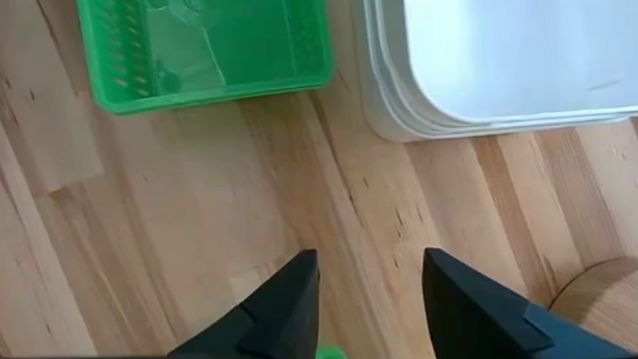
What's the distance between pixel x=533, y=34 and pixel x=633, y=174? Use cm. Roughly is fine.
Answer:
12 centimetres
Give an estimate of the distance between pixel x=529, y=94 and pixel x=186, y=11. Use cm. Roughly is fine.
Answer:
22 centimetres
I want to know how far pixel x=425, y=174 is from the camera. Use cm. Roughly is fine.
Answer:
28 centimetres
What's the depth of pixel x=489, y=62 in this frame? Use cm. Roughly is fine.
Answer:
28 centimetres
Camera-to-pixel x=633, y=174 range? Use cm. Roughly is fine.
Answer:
30 centimetres
